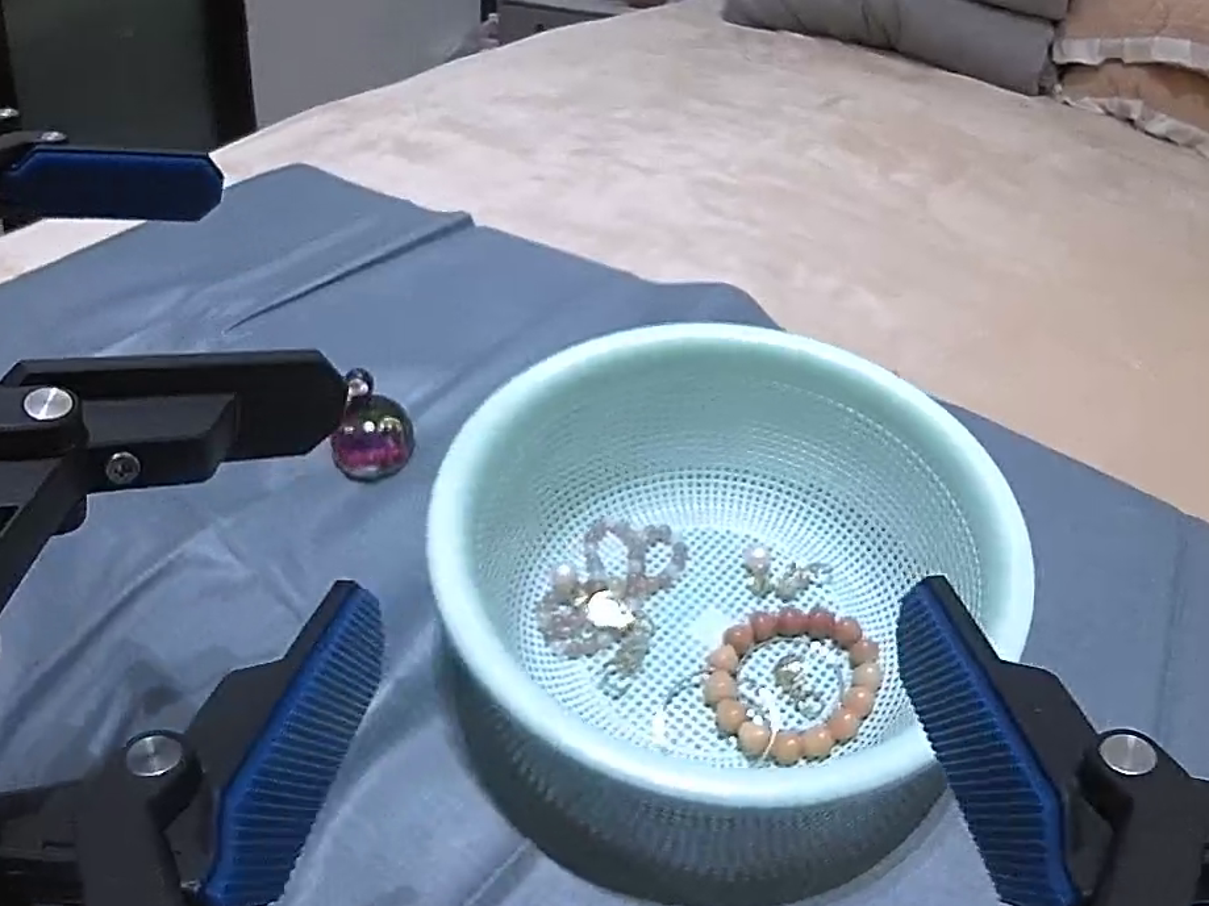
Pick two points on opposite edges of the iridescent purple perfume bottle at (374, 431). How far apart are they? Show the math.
True size: about 4.3 cm
Opposite edges: (362, 481), (383, 397)
Size in the image = sqrt((383 - 362)^2 + (481 - 397)^2) = 87 px
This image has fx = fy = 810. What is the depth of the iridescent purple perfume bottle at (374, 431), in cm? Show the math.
Distance from the camera = focal length * true size / size in the image = 810 * 4.3 / 87 = 40.0 cm
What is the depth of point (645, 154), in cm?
74.5
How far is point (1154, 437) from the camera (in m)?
0.423
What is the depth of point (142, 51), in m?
1.462
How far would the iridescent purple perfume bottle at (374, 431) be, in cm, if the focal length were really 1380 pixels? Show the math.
Distance from the camera = focal length * true size / size in the image = 1380 * 4.3 / 87 = 68.2 cm
